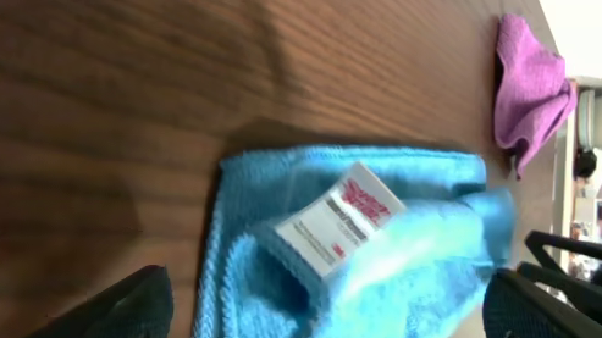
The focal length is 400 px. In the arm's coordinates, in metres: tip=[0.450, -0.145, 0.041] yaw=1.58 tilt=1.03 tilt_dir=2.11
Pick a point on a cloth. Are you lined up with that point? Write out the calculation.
Cloth: pixel (346, 281)
Spot straight below the gripper: (191, 253)
Gap right in the image ≈ 0.022 m
Gap up in the image ≈ -0.006 m
Image right, in the arm's axes = (cos(yaw), sin(yaw)) = (cos(1.58), sin(1.58)) = (-0.009, 1.000)
Image up, in the arm's axes = (-sin(yaw), cos(yaw)) = (-1.000, -0.009)
Move = gap right × image right + gap up × image up = 0.022 × (-0.009, 1.000) + (-0.006) × (-1.000, -0.009) = (0.006, 0.022) m
Target = tip + move = (0.450, -0.145) + (0.006, 0.022) = (0.456, -0.123) m
Length of the move = √(0.006² + 0.022²) = 0.023 m
Lined up (within 0.02 m)? 0.023 ≥ 0.02, so no
